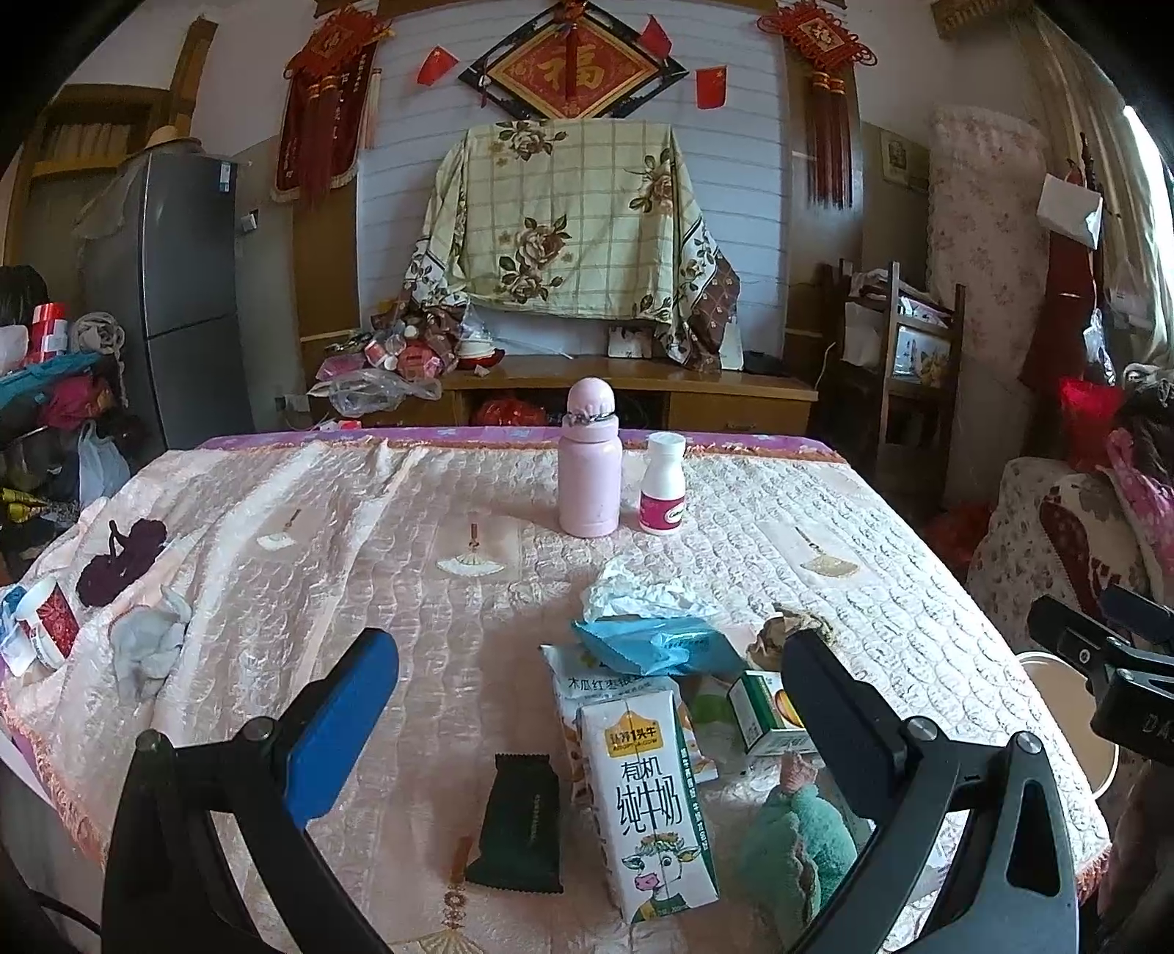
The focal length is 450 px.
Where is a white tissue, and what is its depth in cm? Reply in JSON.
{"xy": [635, 591], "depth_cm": 36.0}
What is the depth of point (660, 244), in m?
1.342
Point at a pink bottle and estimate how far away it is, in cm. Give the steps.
Position in the image: (589, 468)
Endpoints: (590, 377), (590, 539)
Size in the image = 539 - 377 = 162 px
Physical size ~ 17.2 cm
Depth = focal length * physical size / size in the image = 450 * 17.2 / 162 = 47.8 cm
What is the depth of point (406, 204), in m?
1.398
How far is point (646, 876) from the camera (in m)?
0.153
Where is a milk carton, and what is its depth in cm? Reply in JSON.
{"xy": [647, 800], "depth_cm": 17.5}
